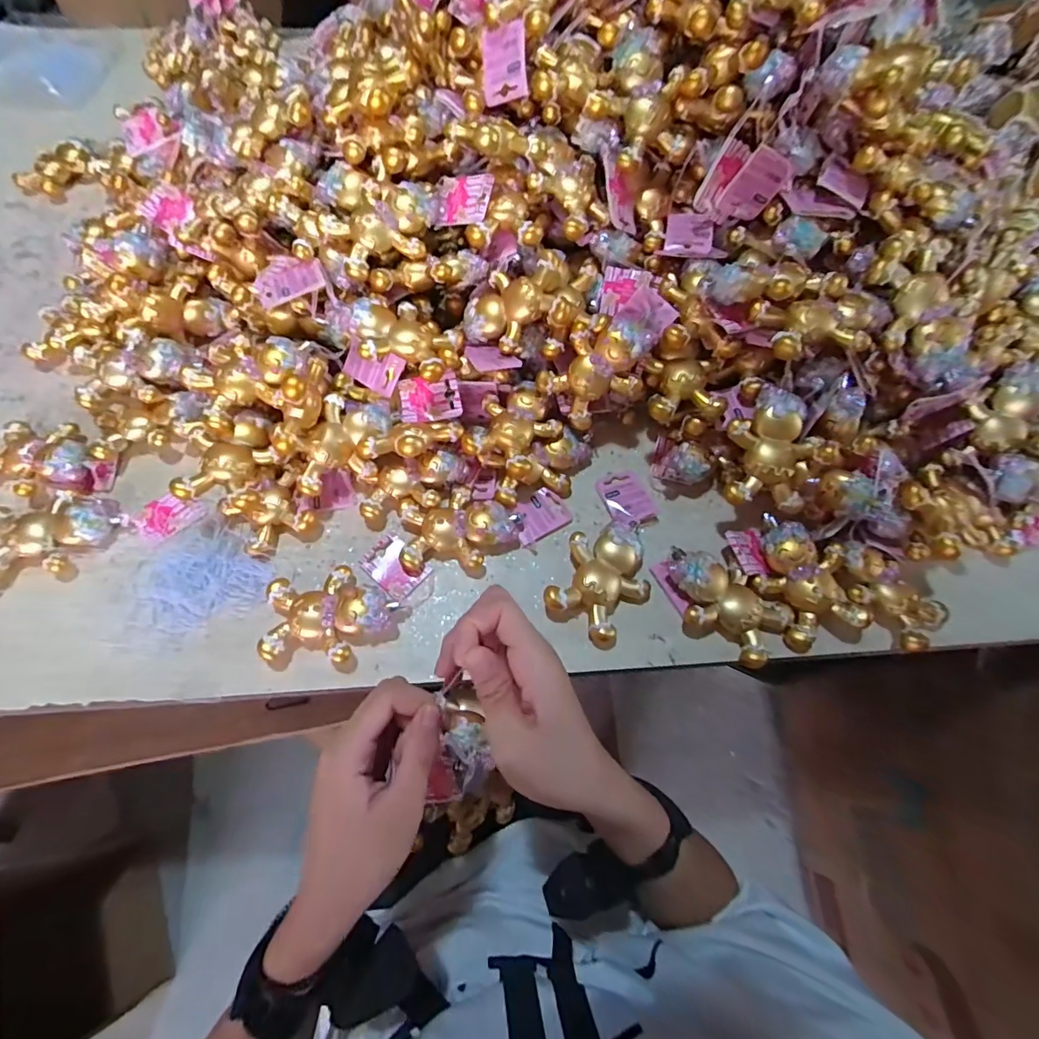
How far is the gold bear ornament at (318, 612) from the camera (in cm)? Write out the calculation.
Edges: (273, 609), (394, 609)
Actual span ~ 10.7 cm
Span in pixels = 394 - 273 = 121 px
Focal length ~ 500 px
Depth = focal length * actual span / span in pixels = 500 * 10.7 / 121 = 44.2 cm
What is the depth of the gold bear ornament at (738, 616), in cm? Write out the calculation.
Edges: (667, 561), (781, 634)
Actual span ~ 12.2 cm
Span in pixels = sqrt((781 - 667)**2 + (634 - 561)**2) = 135 px
Depth = focal length * actual span / span in pixels = 500 * 12.2 / 135 = 45.2 cm
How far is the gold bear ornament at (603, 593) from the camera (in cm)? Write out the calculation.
Edges: (619, 523), (559, 622)
Actual span ~ 10.7 cm
Span in pixels = sqrt((619 - 559)**2 + (622 - 523)**2) = 116 px
Depth = focal length * actual span / span in pixels = 500 * 10.7 / 116 = 46.1 cm
